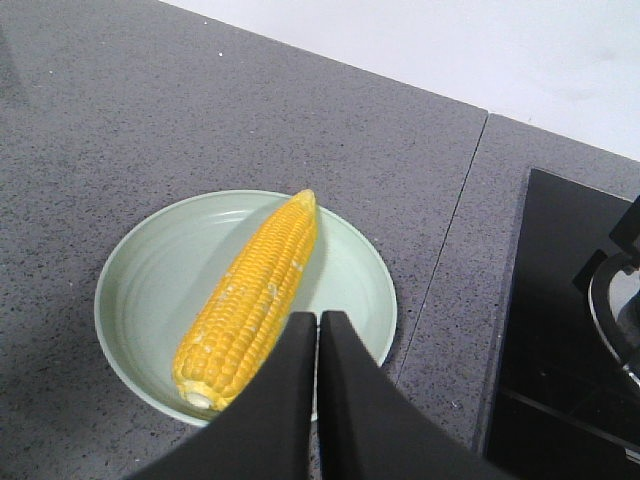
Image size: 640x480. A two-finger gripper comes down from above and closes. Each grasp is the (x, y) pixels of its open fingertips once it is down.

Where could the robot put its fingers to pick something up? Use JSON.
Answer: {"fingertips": [[212, 278], [309, 309]]}

